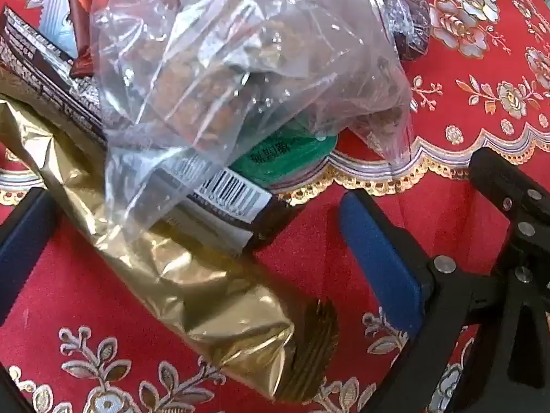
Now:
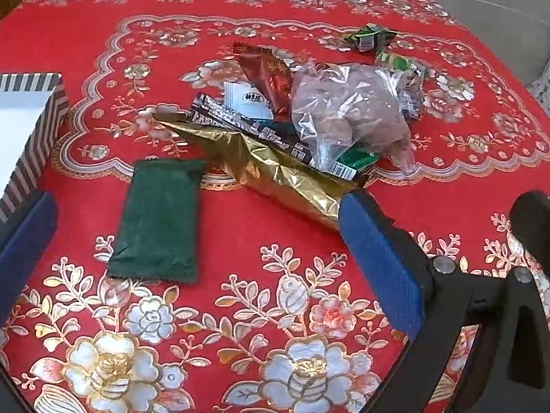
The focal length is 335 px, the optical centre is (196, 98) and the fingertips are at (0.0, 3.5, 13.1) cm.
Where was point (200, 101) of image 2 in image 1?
[0, 32]
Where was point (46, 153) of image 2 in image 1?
out of view
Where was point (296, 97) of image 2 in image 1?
[106, 19]
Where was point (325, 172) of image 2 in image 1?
[186, 197]
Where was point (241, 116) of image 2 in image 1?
[55, 56]
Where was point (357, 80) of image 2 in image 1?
out of view
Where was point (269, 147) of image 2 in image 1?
[59, 135]
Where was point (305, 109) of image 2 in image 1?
[118, 46]
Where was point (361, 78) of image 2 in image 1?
out of view
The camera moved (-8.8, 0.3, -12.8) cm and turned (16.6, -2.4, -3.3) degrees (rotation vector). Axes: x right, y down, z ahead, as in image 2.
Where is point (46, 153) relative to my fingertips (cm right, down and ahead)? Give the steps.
Same point in image 1: out of view, so can't triangulate
Depth by eye ≈ 23.8 cm
Right of the camera ≈ -11.6 cm
Down from the camera ≈ 4.2 cm
Offset = (right, down, depth) - fingertips = (-11.6, 4.2, 23.8) - (0.0, 3.5, 13.1) = (-11.6, 0.7, 10.7) cm
Between the fingers? no
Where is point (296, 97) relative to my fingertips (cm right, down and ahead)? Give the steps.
Same point in image 1: (106, 19)
Lens distortion: small
With the camera's turn undone = (106, 19) rotated by (-16.6, 2.4, 3.3) degrees = (125, 113)
Parallax in x = 125 - 296 = -171 px
Pixels from centre = 125 - 196 = -71 px
Depth = (focal length · move right - pixels from centre · move ahead) / parallax = (335 · (-8.8) - (-71) · (-12.8)) / (-171) = (-2948 - 908.8) / (-171) = -3856.8 / (-171) = 22.6 cm
Right of the camera ≈ 7.0 cm
Down from the camera ≈ 0.0 cm
Offset = (right, down, depth) - fingertips = (7.0, 0.0, 22.6) - (0.0, 3.5, 13.1) = (7.0, -3.5, 9.5) cm
Between the fingers? no
